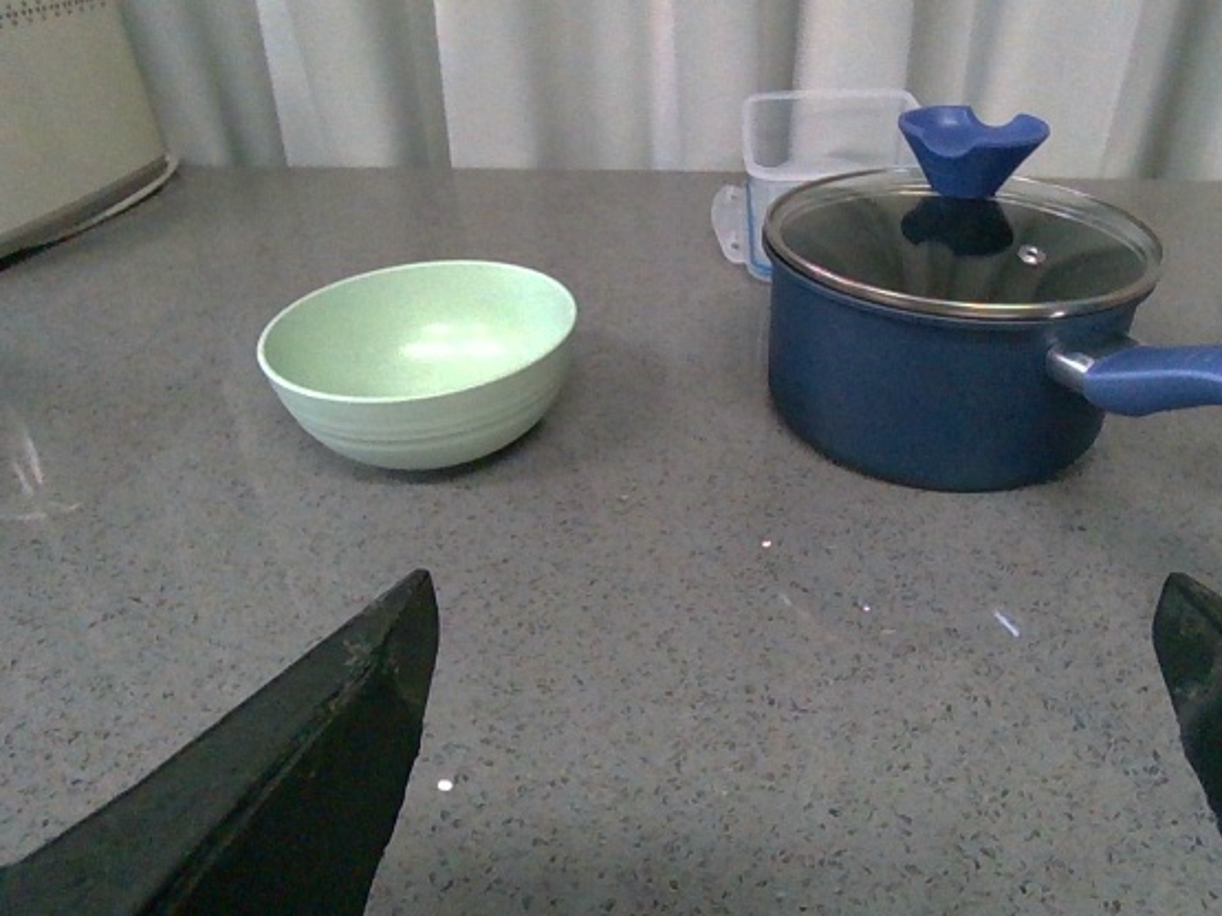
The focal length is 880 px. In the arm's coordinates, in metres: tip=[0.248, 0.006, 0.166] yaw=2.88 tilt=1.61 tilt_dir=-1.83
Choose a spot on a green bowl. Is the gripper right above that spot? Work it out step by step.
Green bowl: pixel (421, 362)
Going straight down, the gripper lands: below the picture
Error right in the picture ≈ -0.152 m
Error up in the picture ≈ 0.308 m
Picture right, in the arm's axes = (cos(yaw), sin(yaw)) = (cos(2.88), sin(2.88)) = (-0.966, 0.259)
Picture up, in the arm's axes = (-sin(yaw), cos(yaw)) = (-0.259, -0.966)
Move = error right * picture right + error up * picture up = -0.152 * (-0.966, 0.259) + 0.308 * (-0.259, -0.966) = (0.067, -0.337) m
New position = tip + move = (0.248, 0.006) + (0.067, -0.337) = (0.315, -0.331) m
Distance to move = sqrt(0.067^2 + (-0.337)^2) = 0.344 m
Lined up (within 0.02 m)? 0.344 >= 0.02, so no
